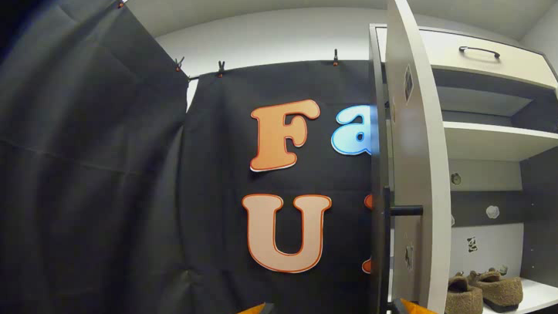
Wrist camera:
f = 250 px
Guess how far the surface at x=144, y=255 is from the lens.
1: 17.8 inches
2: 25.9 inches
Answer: 2
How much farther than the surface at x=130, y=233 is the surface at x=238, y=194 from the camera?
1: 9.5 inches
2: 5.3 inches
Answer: 1
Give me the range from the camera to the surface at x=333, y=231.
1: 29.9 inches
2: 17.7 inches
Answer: 1
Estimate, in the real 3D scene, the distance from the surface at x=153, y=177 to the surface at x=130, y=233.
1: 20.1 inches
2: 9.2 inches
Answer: 2
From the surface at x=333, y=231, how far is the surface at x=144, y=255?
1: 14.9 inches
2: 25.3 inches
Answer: 2
